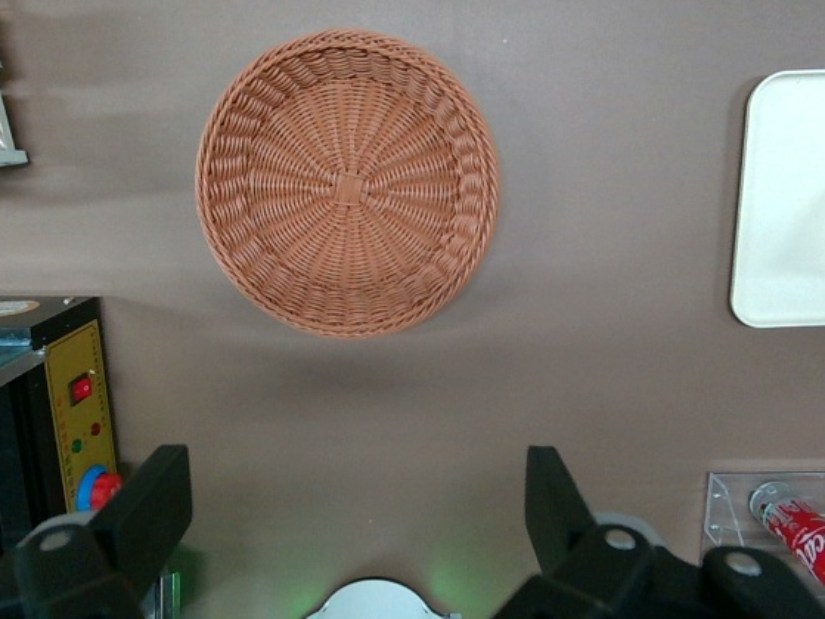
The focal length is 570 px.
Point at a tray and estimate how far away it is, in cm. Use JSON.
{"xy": [800, 206], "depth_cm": 59.6}
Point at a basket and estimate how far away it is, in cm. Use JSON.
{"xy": [347, 183], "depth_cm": 59.0}
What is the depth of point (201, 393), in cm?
65.6
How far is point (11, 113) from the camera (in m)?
0.594
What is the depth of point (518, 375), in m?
0.643
